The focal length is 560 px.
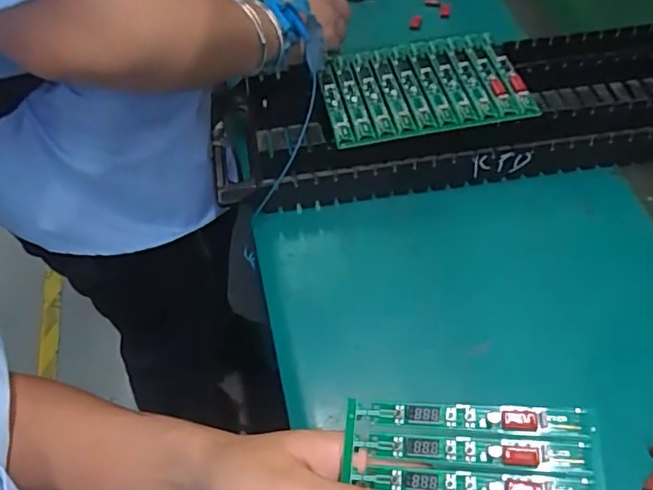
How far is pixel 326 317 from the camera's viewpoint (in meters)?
0.422

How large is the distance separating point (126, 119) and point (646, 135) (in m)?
0.400

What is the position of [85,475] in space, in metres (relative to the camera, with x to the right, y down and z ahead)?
(-0.159, 0.152, 0.343)

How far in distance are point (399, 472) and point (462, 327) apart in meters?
0.156

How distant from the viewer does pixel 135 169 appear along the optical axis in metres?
0.440

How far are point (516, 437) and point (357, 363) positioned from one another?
0.157 meters

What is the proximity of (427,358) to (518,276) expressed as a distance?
0.285 ft

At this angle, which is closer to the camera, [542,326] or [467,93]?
[542,326]

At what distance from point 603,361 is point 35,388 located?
0.392 metres

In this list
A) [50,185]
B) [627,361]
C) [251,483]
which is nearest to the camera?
[251,483]

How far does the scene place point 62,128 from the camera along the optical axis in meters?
0.394

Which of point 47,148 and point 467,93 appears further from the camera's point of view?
point 467,93

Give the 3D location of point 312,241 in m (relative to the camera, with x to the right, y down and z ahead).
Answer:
(-0.012, -0.001, 0.452)

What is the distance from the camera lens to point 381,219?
45.8 centimetres

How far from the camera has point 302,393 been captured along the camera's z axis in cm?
39.8

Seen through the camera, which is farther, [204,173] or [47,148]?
[204,173]

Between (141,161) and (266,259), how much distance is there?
12.3cm

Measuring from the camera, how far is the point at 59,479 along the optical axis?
1.143ft

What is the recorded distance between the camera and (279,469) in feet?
0.875

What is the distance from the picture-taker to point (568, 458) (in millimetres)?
256

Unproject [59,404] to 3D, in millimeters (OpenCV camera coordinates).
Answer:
(-185, 111, 367)

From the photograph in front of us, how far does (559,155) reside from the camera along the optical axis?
0.467 metres

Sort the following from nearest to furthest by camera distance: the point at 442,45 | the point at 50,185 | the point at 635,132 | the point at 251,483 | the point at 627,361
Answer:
the point at 251,483 → the point at 627,361 → the point at 50,185 → the point at 635,132 → the point at 442,45
